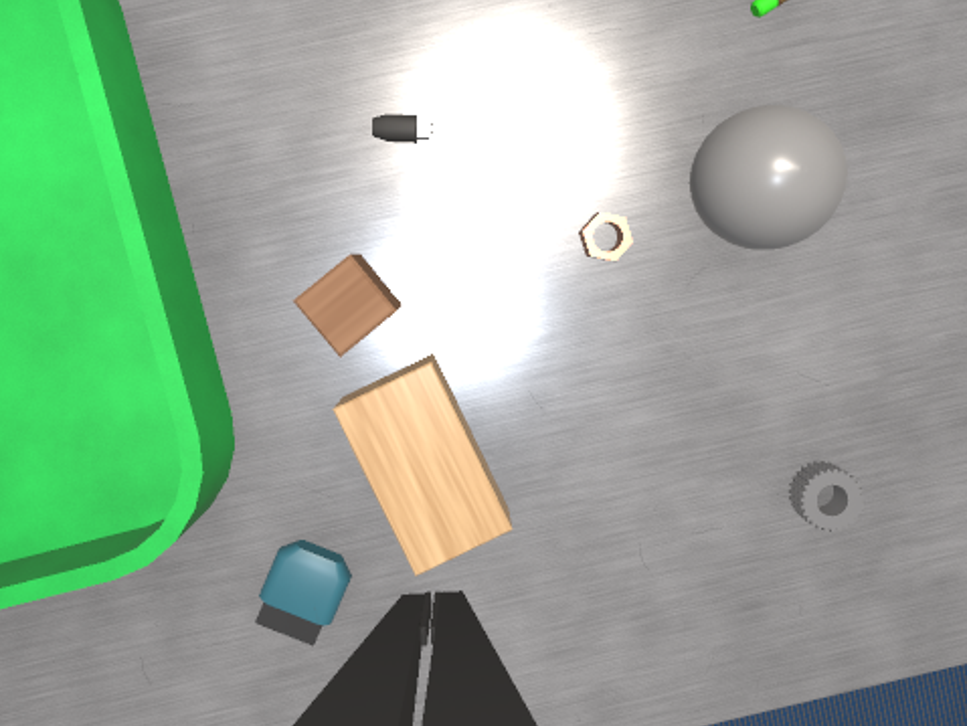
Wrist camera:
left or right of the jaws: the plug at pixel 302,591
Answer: Left for the plug at pixel 302,591.
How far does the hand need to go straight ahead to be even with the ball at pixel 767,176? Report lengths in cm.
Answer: Approximately 6.8 centimeters.
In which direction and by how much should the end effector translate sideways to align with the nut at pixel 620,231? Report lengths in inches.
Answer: 2.9 inches to the right to line up with the nut at pixel 620,231.
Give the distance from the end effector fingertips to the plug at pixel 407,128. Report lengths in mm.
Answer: About 176 millimeters from the plug at pixel 407,128.
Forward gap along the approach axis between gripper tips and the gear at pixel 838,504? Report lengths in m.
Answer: About 0.116 meters along the axis.
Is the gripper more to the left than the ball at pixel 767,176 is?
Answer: yep
